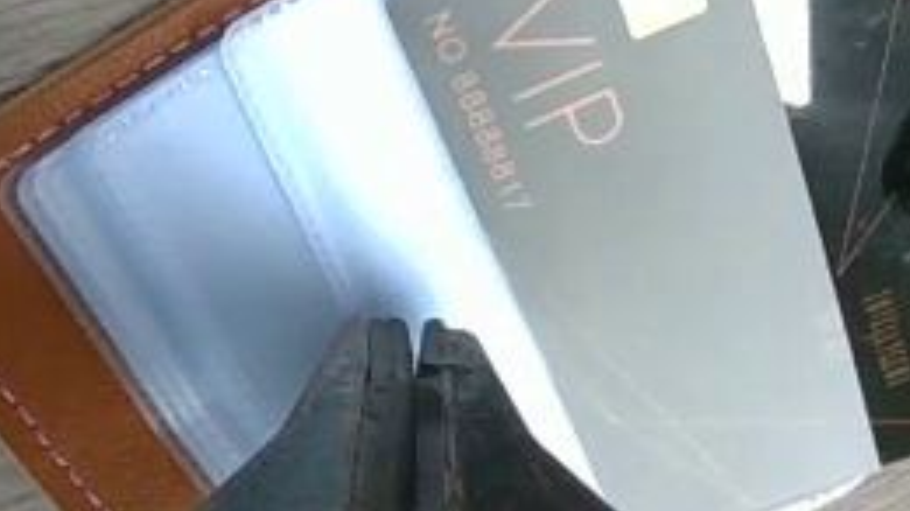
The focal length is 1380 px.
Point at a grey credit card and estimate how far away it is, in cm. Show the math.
Location: (586, 50)
Endpoints: (509, 279), (796, 157)
Size in the image = √((796 - 509)² + (279 - 157)²) = 312 px
Physical size ≈ 3.4 cm
Depth = focal length · physical size / size in the image = 1380 · 3.4 / 312 = 15.0 cm
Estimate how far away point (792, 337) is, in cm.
16.0
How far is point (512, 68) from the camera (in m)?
0.139
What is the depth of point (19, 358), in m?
0.135
